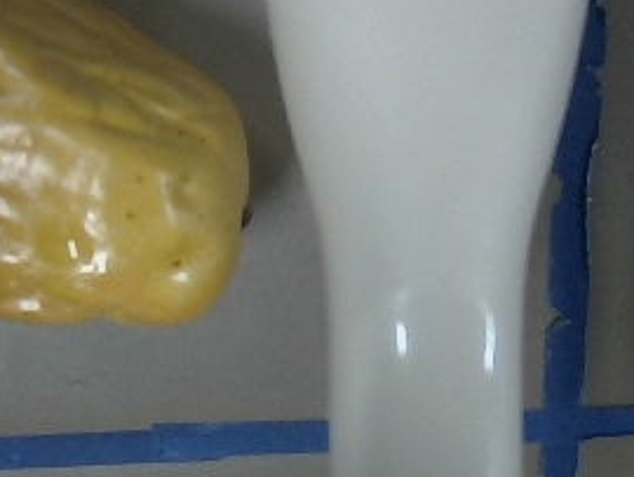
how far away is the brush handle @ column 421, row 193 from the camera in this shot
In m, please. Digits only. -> 0.125
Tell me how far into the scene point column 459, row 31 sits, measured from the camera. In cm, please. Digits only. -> 12.2
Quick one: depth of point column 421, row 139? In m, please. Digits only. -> 0.124
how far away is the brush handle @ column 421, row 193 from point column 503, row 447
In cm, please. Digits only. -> 3.2
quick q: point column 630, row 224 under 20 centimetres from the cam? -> No
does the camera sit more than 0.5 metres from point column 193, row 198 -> No
